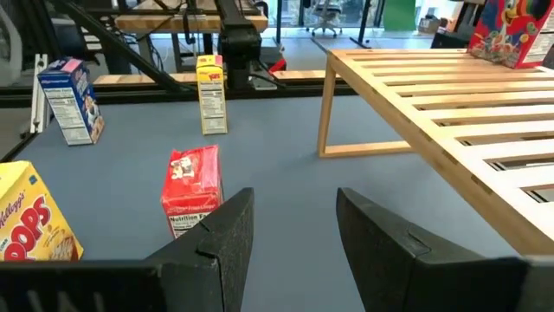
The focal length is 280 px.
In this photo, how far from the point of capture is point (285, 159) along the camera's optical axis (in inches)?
18.34

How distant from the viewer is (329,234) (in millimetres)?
339

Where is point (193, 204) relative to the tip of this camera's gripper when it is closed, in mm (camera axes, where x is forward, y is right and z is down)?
(99, -72, 19)

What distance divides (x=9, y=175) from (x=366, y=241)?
0.273m

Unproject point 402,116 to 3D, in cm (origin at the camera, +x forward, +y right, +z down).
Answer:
(23.5, 10.6, -3.1)

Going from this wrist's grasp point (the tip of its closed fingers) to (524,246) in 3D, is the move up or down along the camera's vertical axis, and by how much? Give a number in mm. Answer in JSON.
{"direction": "down", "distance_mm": 28}

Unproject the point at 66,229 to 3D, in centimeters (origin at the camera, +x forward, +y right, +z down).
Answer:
(27.8, -21.1, 7.6)

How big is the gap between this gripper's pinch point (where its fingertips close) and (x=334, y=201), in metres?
0.289

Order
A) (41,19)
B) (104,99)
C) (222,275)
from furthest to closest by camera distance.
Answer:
(104,99)
(41,19)
(222,275)

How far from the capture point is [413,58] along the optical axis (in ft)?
1.215

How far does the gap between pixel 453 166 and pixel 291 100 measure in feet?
1.672

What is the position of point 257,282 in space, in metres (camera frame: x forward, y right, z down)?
(0.286, -0.019, 0.131)

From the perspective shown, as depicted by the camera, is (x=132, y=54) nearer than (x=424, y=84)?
No

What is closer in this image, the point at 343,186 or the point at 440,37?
the point at 343,186

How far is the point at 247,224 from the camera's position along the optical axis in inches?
3.44

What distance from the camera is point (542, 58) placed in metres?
0.333

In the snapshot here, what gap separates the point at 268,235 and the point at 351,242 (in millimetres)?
256

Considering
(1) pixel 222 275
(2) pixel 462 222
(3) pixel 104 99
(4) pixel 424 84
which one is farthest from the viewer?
(3) pixel 104 99

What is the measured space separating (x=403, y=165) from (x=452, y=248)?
1.423 feet

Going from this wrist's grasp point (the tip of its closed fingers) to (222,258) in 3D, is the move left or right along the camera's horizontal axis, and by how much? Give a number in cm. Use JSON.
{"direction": "left", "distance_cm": 2.2}

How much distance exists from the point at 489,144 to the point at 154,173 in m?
0.410

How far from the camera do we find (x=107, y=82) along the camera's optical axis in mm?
722

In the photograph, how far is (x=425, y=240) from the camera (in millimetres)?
65

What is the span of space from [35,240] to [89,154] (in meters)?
0.262

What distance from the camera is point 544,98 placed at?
263 millimetres

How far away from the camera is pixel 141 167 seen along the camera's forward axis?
43.9 cm

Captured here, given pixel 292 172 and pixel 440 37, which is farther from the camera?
pixel 440 37
